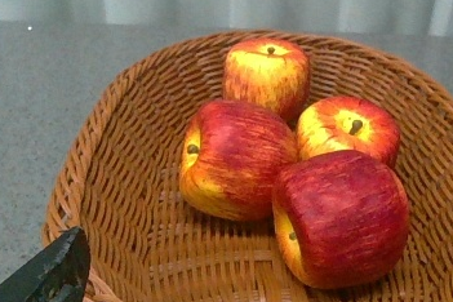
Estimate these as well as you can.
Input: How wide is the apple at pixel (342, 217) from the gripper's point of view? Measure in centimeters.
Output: about 7 centimeters
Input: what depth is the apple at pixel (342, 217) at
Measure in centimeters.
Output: about 23 centimeters
